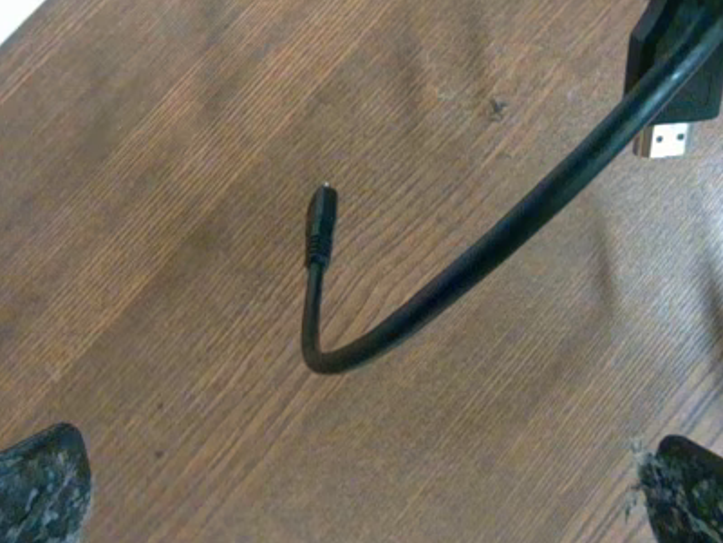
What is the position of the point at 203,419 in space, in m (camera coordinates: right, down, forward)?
(-0.076, 0.071, 0.287)

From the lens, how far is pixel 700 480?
0.271 ft

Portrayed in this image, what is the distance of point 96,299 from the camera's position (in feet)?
0.972

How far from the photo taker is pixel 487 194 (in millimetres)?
295

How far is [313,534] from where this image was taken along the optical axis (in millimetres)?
279

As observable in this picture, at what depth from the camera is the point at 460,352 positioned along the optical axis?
28.6cm

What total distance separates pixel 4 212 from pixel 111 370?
0.099 metres

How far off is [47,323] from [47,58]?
0.140 meters

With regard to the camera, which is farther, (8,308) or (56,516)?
(8,308)

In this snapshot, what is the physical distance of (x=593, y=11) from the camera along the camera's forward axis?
305mm

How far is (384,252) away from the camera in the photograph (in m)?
0.294

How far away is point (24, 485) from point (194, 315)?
0.714ft

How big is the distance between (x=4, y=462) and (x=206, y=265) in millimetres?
222

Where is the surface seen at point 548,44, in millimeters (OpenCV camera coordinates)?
(99, -120, 304)

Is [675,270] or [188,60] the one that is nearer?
[675,270]

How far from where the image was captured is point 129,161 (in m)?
0.304

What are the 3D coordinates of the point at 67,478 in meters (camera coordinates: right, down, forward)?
(-0.044, 0.031, 0.090)

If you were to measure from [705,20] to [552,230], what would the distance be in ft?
0.629

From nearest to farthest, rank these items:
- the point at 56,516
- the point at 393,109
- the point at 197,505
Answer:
the point at 56,516 < the point at 197,505 < the point at 393,109

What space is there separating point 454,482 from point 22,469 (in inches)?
9.09

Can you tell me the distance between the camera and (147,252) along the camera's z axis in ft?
0.978

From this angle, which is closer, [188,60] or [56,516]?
[56,516]

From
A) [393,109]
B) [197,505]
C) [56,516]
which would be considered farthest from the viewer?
[393,109]
